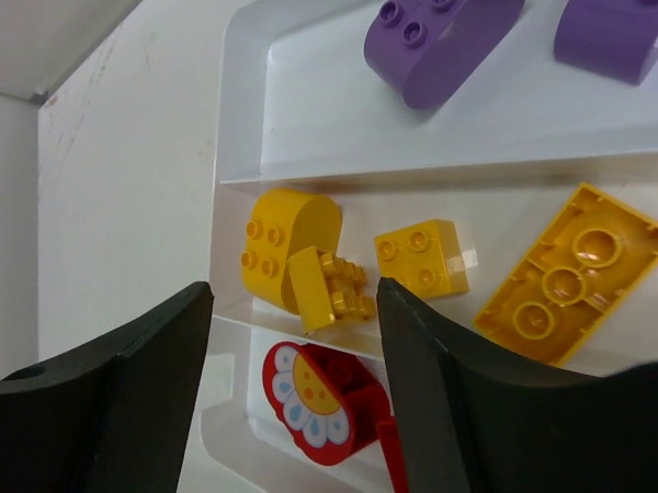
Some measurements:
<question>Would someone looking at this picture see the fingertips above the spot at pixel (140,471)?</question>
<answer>Yes.</answer>
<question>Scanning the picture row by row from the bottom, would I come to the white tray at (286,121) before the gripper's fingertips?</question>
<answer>No.</answer>
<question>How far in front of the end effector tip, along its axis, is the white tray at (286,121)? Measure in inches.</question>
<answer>Approx. 5.7 inches.</answer>
